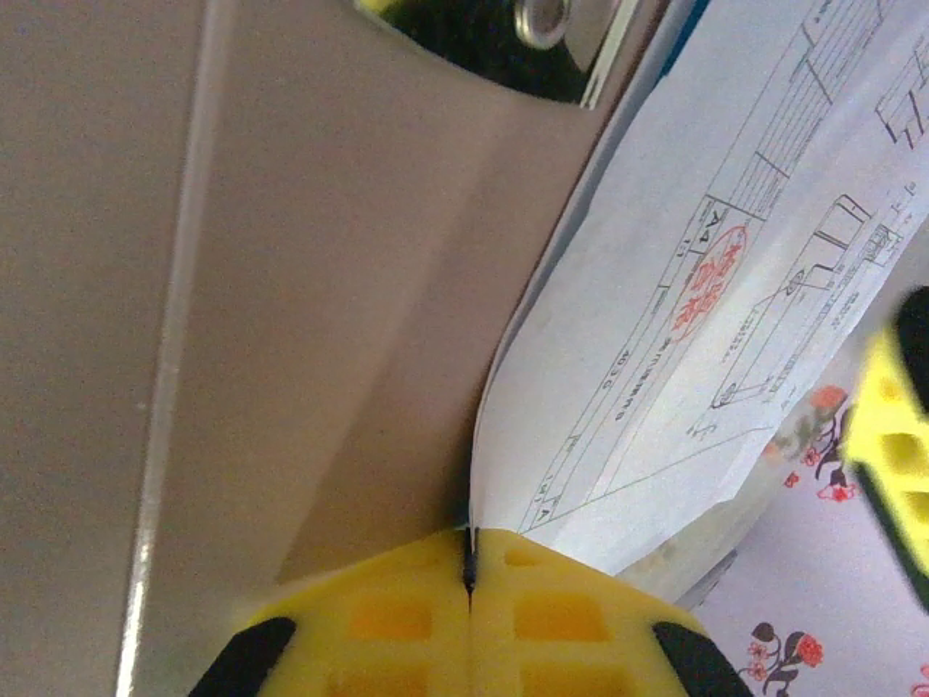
Query: If I want the fingers aimed exactly at the clip, how do I shift them without going forward?
[A] 0.3 in to the right; 2.9 in down
[B] 0.3 in to the right; 2.9 in up
Result: B
Query: Sideways, where's the folder compared to the fingertips, in inches?
Result: 0.6 in to the left
Query: Looking through the wrist camera, do I go up or down to face the folder head-on?
[A] down
[B] up
Result: B
